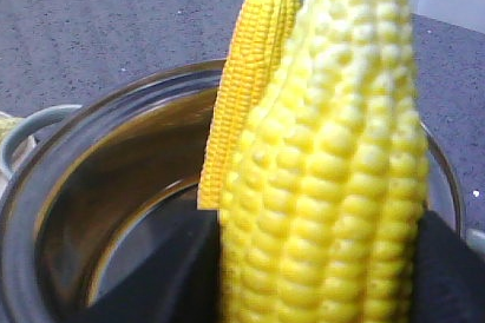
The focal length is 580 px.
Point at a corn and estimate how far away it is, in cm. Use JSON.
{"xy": [325, 190], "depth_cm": 10.1}
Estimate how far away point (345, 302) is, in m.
0.10
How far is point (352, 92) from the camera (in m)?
0.10
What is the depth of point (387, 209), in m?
0.10
